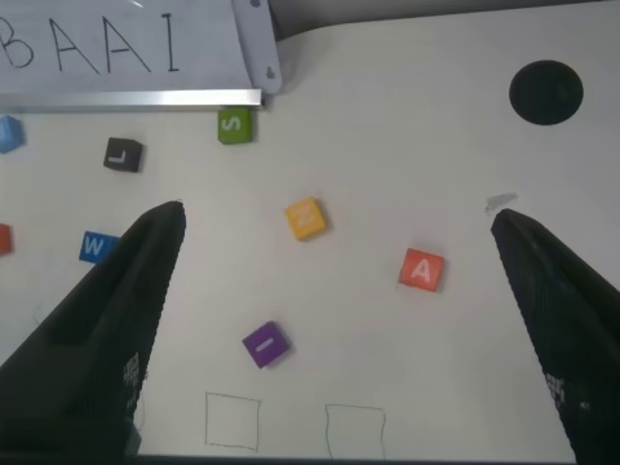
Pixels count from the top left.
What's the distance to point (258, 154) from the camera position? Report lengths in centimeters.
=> 40 centimeters
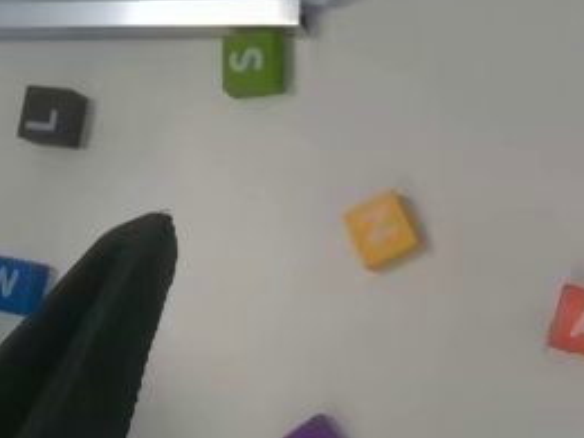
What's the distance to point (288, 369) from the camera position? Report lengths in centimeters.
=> 37 centimeters
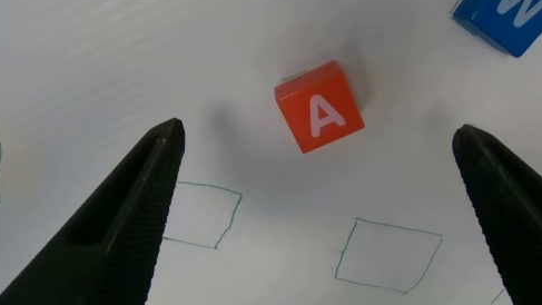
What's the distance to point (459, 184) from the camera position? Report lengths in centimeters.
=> 19 centimeters
